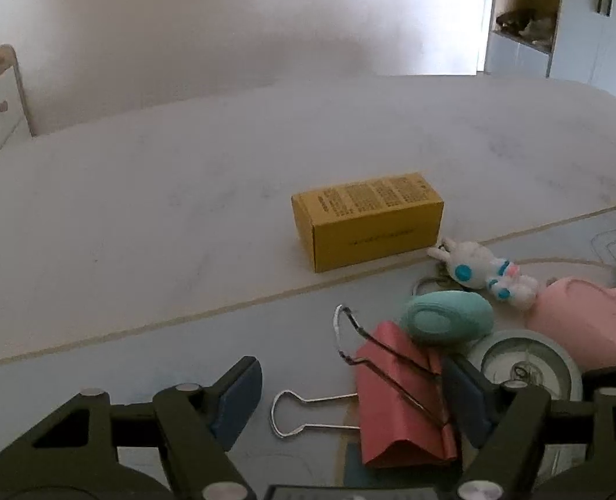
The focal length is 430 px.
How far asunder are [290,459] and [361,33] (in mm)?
1109

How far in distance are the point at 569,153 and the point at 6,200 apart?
0.477 meters

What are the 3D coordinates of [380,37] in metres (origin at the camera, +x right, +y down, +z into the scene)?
(0.181, -0.570, 1.055)

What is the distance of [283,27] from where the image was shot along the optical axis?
974mm

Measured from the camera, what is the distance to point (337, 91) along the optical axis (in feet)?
1.376

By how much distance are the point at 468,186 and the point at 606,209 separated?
0.350ft

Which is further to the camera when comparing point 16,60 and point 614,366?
point 16,60

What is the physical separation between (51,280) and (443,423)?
21.5cm

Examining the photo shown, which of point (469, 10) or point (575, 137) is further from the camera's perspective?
point (469, 10)

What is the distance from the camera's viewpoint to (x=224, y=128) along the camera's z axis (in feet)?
1.177

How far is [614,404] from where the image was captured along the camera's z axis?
2.82 inches

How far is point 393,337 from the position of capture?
16.9cm

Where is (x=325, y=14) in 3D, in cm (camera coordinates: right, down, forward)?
(3.0, -59.0, 98.0)

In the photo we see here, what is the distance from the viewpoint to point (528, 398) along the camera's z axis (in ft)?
0.284

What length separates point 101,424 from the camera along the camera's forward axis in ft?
0.259

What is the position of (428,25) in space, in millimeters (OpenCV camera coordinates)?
(318, -628, 1064)

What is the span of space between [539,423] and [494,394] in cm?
2.2

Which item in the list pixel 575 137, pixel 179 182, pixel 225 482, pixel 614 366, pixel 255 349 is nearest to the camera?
pixel 225 482

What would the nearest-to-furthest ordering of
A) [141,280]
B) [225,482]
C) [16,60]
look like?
[225,482]
[141,280]
[16,60]

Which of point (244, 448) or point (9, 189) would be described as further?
point (9, 189)

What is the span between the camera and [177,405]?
93mm

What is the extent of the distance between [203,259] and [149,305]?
40mm

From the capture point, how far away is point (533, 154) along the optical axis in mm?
318
